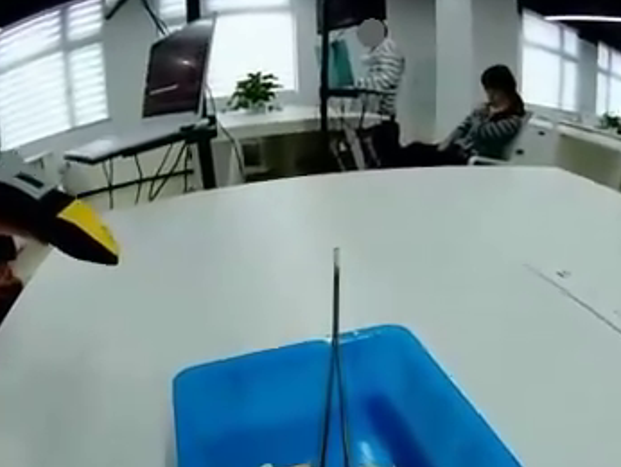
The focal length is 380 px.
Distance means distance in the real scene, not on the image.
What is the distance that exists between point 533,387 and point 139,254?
0.434 meters

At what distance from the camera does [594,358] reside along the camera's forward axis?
21.7 cm

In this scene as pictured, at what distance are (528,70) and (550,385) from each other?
18.068ft

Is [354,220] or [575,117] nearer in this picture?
[354,220]

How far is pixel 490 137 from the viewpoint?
1.926 m

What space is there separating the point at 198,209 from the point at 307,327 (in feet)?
1.212

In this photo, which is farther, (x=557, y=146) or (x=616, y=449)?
(x=557, y=146)

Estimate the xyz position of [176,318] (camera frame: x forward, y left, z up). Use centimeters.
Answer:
(30.0, 11.3, -6.8)

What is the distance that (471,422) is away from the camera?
130mm

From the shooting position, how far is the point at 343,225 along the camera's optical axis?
1.566 feet

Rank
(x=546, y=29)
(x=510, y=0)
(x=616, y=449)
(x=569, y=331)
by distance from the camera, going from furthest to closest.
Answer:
1. (x=546, y=29)
2. (x=510, y=0)
3. (x=569, y=331)
4. (x=616, y=449)

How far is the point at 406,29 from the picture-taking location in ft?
13.702

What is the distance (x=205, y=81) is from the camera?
731mm

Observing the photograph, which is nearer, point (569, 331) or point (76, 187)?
point (569, 331)

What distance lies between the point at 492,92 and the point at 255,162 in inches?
85.25

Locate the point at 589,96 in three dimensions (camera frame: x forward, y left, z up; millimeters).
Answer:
(4604, -4323, 2444)

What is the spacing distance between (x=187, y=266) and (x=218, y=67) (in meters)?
4.229

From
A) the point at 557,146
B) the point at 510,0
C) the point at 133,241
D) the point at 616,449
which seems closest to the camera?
the point at 616,449

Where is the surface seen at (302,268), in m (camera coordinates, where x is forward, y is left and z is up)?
(0.372, 0.008, -0.034)

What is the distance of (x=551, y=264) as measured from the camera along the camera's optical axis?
14.17 inches

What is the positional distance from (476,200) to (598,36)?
21.865ft

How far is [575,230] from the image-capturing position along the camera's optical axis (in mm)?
459

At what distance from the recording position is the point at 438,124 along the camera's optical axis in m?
4.328
